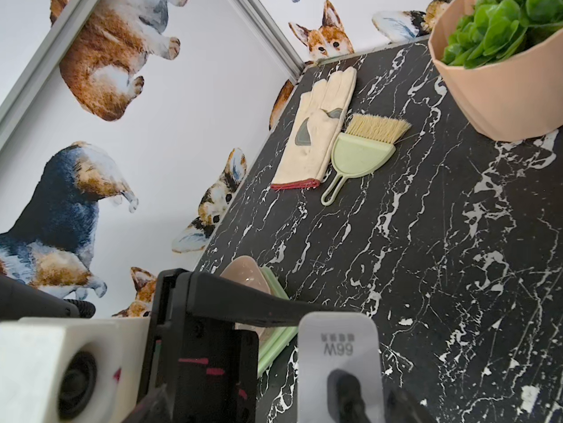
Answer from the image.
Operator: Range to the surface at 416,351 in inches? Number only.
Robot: 12.0
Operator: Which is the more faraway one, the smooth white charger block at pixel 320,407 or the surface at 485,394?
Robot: surface at 485,394
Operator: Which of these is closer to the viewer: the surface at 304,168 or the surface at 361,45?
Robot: surface at 304,168
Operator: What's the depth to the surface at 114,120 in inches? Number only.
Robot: 24.4
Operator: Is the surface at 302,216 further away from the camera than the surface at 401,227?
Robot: Yes
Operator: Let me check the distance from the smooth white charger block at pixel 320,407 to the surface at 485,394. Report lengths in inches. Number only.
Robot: 9.8
